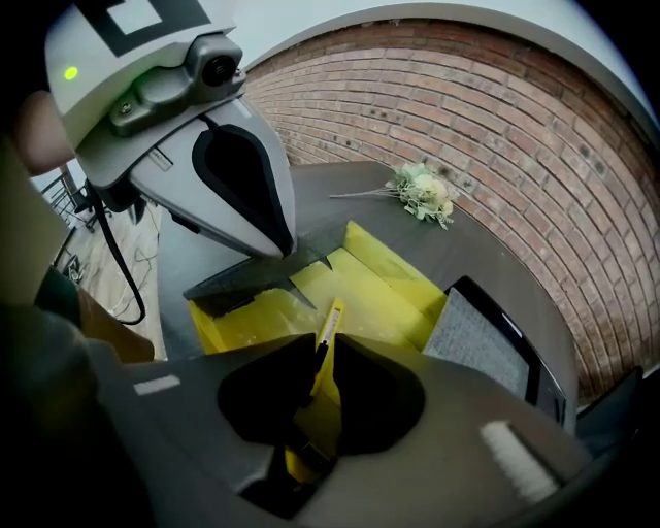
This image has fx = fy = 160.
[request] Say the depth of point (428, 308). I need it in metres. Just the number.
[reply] 0.162
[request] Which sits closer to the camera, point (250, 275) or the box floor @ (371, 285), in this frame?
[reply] point (250, 275)
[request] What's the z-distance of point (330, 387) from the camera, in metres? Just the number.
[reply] 0.119
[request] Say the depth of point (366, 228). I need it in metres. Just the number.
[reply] 0.279
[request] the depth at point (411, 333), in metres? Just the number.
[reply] 0.153
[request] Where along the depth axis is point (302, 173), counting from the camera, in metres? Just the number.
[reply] 0.407
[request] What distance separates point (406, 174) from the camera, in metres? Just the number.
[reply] 0.363
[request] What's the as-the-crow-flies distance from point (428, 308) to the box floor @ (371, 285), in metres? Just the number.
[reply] 0.075
